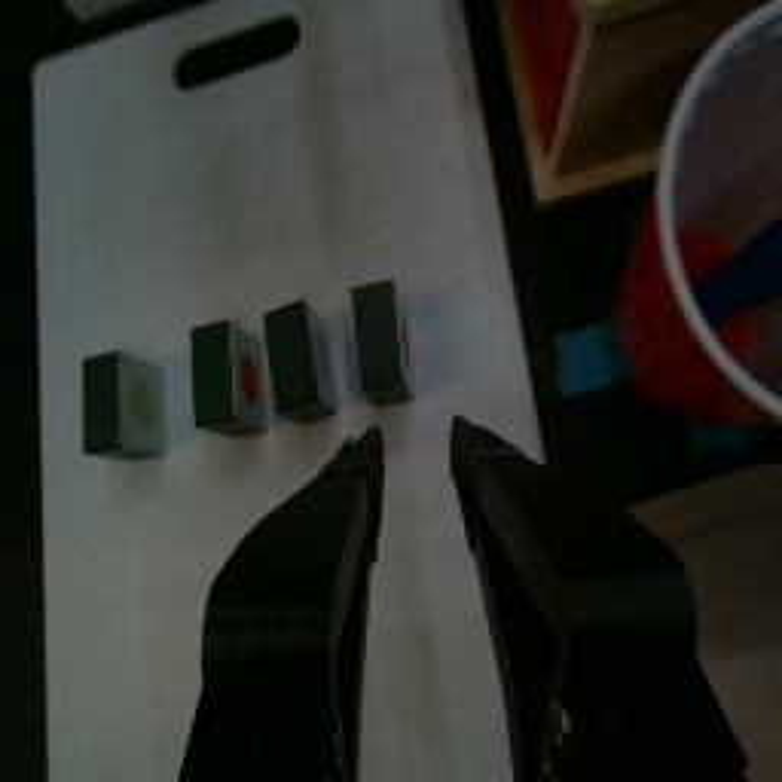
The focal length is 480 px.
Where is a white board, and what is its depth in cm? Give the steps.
Location: (355, 157)
Endpoints: (41, 397), (529, 387)
Apparent size = √((529 − 41)² + (397 − 387)²) = 488 px
Real size ≈ 27.0 cm
Distance = focal length × real size / apparent size = 480 × 27.0 / 488 = 26.6 cm
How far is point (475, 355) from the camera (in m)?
0.24
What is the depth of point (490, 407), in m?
0.23
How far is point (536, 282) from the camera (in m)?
0.24
